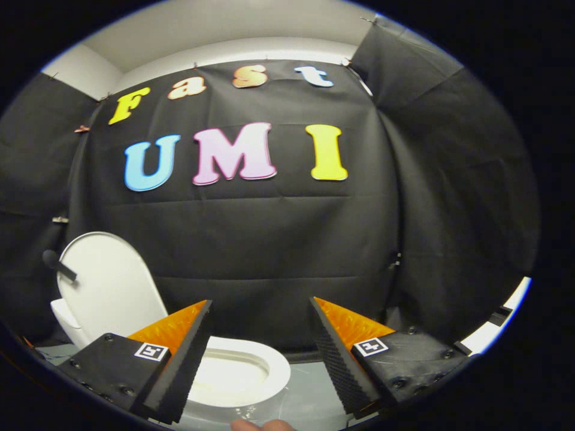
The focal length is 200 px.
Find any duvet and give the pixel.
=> Can't see any duvet
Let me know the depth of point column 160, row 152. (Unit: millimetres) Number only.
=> 815
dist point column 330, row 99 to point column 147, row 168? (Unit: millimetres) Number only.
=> 1072
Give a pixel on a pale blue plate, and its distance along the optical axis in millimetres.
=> Not in frame
